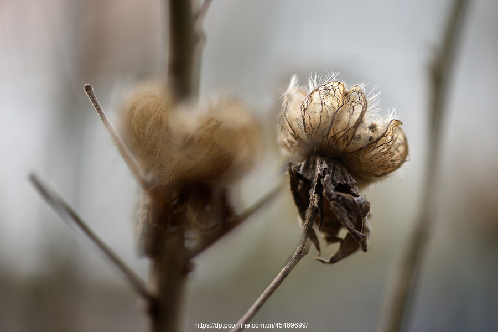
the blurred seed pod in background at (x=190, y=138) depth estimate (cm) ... 9
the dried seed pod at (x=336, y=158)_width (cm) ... 2
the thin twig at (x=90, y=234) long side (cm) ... 3
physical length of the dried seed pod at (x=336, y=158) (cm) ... 3
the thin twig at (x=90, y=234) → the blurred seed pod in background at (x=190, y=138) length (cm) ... 3
